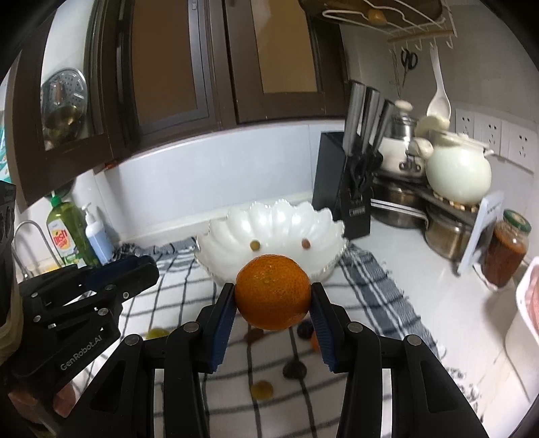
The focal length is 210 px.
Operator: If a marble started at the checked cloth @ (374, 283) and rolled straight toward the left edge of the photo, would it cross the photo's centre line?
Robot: yes
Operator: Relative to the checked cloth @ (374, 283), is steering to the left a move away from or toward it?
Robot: away from
